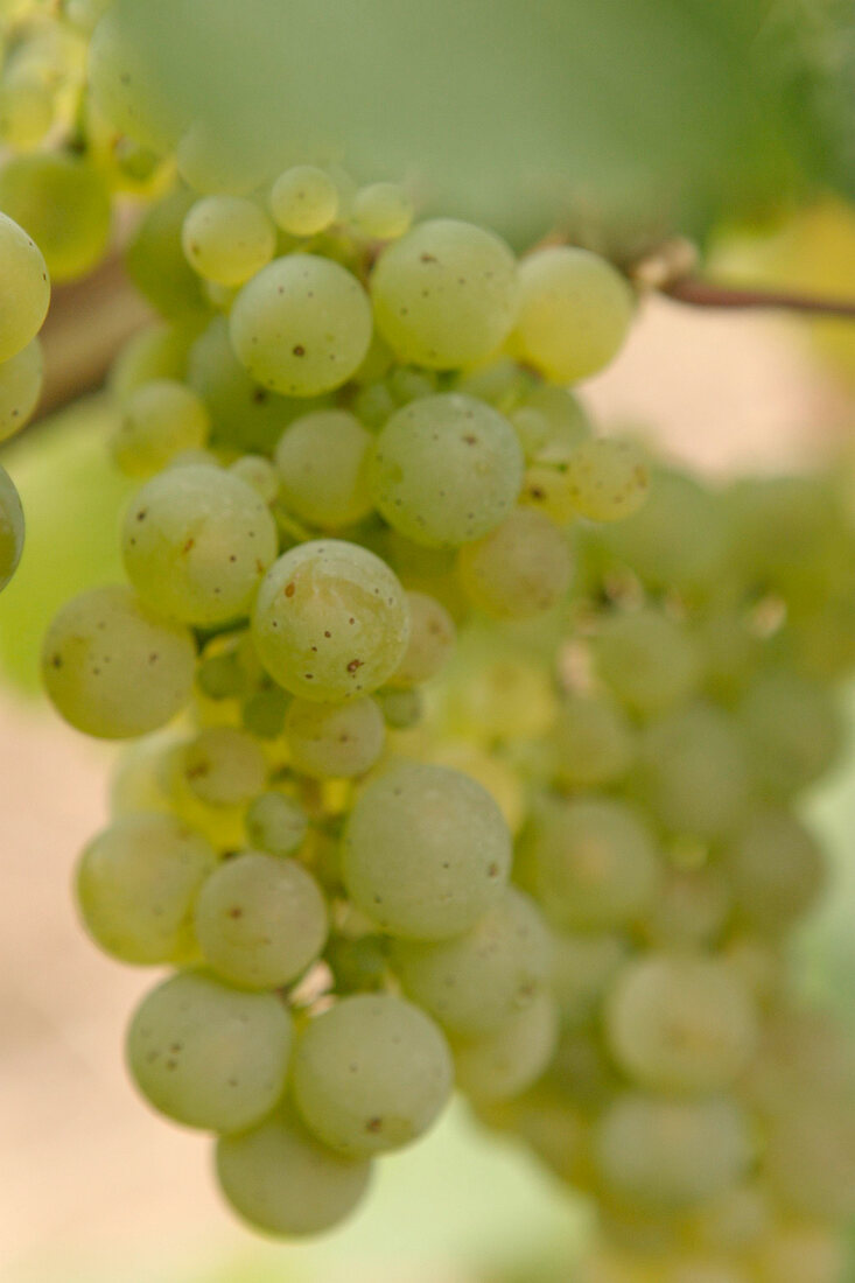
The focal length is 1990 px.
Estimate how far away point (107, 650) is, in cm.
16.8
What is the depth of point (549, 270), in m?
0.184
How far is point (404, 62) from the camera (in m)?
0.128
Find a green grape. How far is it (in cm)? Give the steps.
Location: (425, 852)
Endpoints: (421, 764), (429, 939)
Span in pixels = √((429 - 421)² + (939 - 764)²) = 175 px
Actual span ≈ 1.5 cm
Depth = focal length × actual span / span in pixels = 1990 × 1.5 / 175 = 17.1 cm
